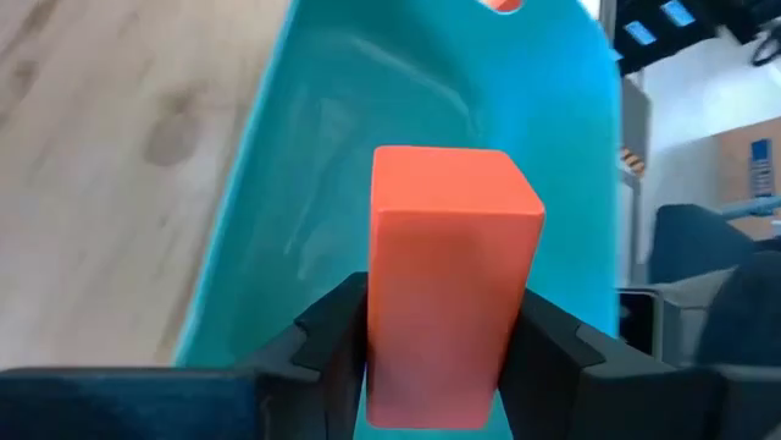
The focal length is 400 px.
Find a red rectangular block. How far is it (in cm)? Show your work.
Position in the image: (450, 284)
Opposite edges: (369, 286), (524, 291)
Apparent size = sqrt((524 - 369)**2 + (291 - 286)**2) = 155 px
True size ~ 3.0 cm
Distance = focal length * true size / apparent size = 400 * 3.0 / 155 = 7.7 cm
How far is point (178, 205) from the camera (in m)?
0.16
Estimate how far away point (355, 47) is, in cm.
20.6
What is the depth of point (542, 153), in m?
0.20
